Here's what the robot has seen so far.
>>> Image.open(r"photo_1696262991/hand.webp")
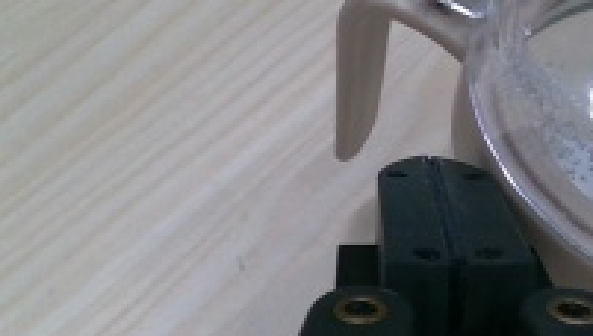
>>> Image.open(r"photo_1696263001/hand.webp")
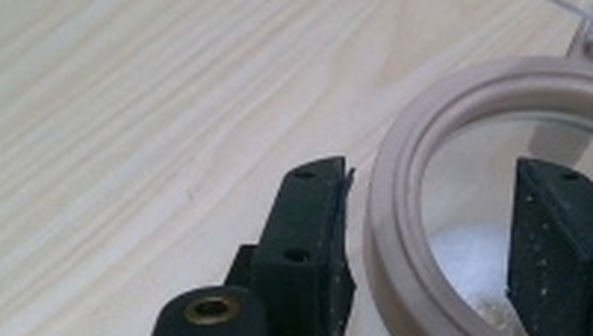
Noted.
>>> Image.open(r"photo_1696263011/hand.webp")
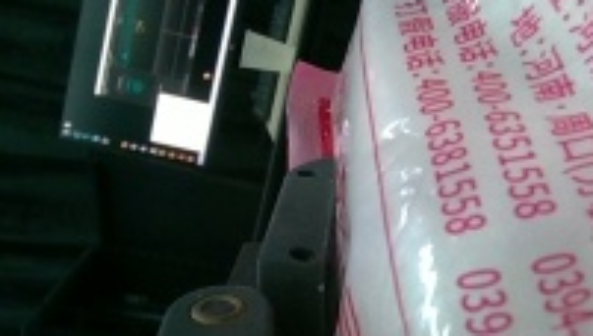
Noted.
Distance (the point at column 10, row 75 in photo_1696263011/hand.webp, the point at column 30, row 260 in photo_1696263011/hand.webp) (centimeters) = 65
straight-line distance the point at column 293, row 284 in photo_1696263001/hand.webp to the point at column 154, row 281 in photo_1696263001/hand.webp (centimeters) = 14
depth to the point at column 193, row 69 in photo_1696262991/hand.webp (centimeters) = 23
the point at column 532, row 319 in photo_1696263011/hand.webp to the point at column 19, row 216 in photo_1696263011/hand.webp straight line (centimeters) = 253
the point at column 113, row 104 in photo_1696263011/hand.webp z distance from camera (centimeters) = 209
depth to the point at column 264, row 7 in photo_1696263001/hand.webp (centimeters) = 29
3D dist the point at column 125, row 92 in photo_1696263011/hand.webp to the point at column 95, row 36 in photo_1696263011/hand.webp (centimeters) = 19
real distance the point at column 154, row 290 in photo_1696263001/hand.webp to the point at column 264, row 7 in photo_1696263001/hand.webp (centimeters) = 14
